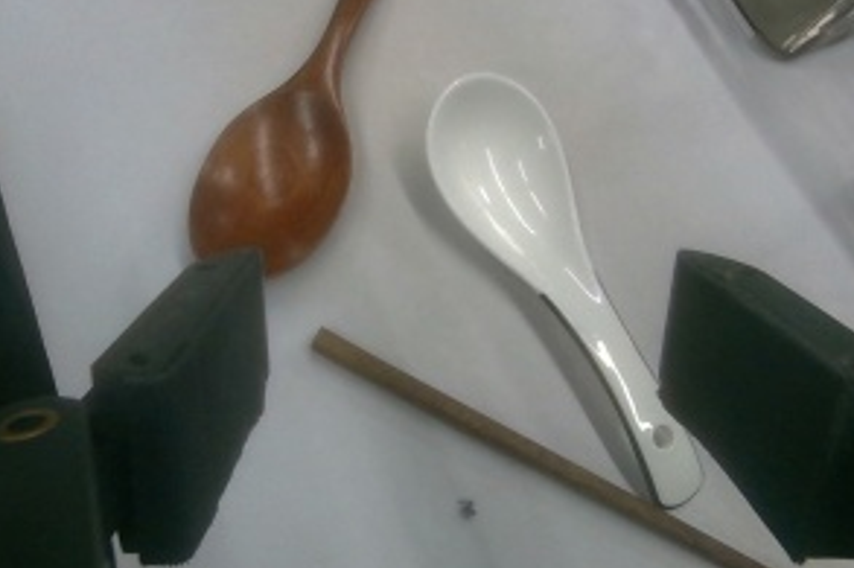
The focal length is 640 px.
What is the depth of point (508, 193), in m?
0.188
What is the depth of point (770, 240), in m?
0.210
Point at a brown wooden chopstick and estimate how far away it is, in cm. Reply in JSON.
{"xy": [333, 345], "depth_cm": 17.4}
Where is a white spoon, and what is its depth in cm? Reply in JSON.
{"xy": [496, 150], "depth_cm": 19.1}
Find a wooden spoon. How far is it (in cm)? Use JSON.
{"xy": [278, 167], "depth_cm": 17.6}
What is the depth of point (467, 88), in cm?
18.7
